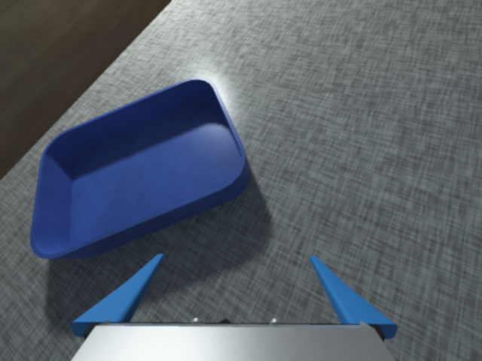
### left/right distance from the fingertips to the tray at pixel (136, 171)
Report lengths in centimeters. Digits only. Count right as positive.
-13.9

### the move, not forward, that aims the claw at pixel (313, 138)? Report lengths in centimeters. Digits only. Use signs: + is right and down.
(+9.3, -7.8)

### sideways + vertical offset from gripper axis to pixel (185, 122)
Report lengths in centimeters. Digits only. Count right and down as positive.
(-7.7, -9.8)

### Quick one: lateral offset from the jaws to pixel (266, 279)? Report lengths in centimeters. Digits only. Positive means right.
+2.7

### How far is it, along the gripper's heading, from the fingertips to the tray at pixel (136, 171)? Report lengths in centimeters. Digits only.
12.8

